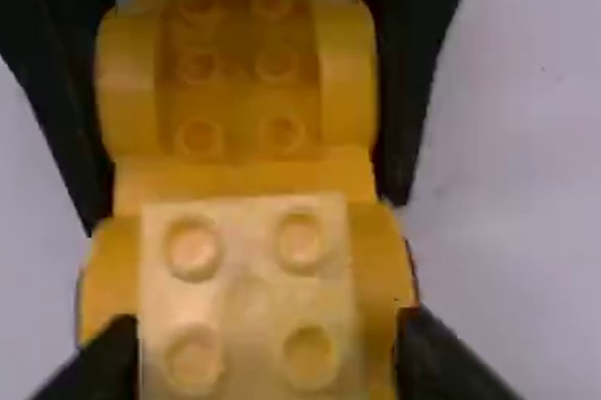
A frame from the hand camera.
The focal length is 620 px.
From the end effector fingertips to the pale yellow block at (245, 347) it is 0.8 cm.
